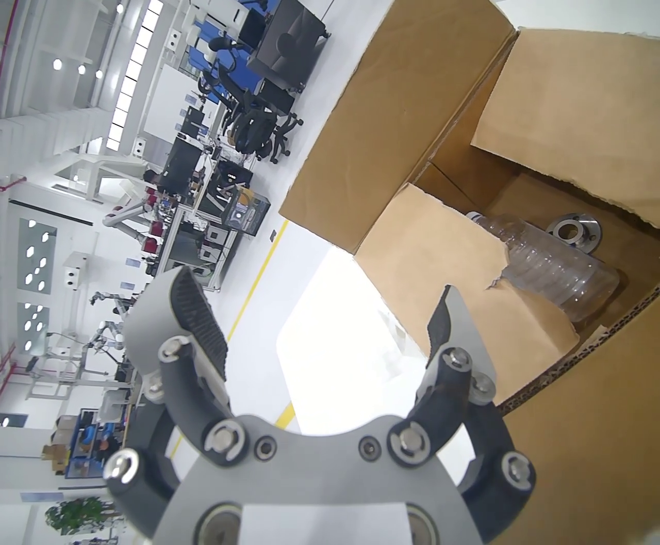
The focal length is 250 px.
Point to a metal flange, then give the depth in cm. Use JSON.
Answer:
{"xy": [575, 229], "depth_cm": 27.2}

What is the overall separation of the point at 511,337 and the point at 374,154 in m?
0.225

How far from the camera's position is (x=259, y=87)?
9.442 ft

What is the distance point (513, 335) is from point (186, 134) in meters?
5.422

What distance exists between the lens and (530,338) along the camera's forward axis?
0.169 m

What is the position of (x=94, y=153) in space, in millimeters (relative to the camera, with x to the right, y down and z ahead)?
(-5234, -2785, 5275)

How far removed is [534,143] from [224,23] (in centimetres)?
376.4

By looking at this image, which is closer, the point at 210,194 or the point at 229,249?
the point at 210,194

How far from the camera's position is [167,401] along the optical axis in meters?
0.069

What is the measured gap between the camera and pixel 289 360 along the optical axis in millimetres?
708

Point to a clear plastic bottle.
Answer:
(557, 274)

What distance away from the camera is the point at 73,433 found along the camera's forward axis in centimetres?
395.4

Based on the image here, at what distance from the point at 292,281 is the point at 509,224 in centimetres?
179.3

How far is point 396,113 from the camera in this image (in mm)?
262

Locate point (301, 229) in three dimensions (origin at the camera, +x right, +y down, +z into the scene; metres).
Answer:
(-0.173, -0.384, 2.108)

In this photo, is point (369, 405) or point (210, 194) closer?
point (369, 405)

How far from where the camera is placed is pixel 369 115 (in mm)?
260

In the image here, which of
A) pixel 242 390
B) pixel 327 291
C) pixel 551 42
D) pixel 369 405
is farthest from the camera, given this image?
pixel 242 390

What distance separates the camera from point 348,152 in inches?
10.77
